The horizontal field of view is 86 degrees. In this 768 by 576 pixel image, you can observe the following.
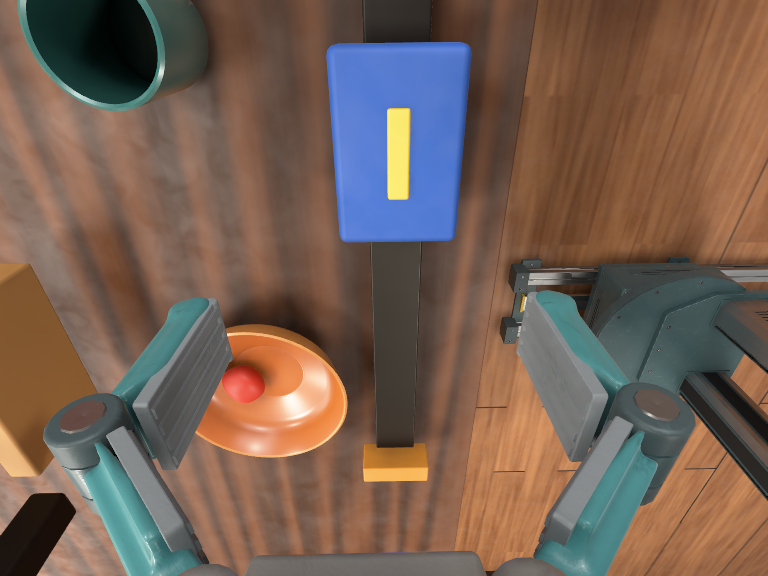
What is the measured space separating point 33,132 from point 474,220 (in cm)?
37.1

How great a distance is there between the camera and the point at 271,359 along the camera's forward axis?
17.72 inches

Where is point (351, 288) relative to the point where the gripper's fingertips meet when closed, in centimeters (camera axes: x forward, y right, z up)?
(27.5, -2.9, 1.1)

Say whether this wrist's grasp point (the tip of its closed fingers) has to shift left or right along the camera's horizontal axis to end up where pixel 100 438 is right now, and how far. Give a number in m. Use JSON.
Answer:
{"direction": "left", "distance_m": 0.055}

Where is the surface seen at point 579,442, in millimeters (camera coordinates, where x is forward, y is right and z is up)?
(100, 47, -37)

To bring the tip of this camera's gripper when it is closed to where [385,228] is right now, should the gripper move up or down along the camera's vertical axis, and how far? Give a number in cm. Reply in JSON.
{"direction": "up", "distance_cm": 5.6}

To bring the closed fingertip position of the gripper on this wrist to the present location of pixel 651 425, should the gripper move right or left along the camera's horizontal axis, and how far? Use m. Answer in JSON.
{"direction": "right", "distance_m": 0.058}

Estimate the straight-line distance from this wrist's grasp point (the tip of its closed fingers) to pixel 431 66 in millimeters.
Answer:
187

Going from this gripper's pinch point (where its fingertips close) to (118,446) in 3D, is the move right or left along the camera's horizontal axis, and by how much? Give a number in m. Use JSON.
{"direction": "left", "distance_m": 0.050}

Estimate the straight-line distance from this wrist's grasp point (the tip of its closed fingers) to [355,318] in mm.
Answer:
297

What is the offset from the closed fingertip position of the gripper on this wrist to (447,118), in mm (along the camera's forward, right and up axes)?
(128, 44, 120)

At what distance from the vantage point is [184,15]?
10.30 inches

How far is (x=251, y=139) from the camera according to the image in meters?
0.335

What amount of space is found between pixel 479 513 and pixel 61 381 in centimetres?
203.6

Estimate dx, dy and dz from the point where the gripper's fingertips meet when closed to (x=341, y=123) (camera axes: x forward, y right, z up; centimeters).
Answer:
(12.9, -2.4, 11.7)

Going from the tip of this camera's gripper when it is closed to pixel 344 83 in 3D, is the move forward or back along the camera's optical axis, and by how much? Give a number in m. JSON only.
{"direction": "forward", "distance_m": 0.117}

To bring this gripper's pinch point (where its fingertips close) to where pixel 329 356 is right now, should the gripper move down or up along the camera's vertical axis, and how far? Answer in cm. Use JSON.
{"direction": "down", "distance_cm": 6.4}

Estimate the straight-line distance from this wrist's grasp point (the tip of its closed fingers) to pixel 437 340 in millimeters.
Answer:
321

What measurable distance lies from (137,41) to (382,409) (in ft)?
1.288

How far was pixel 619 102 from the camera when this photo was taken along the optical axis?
1026 millimetres
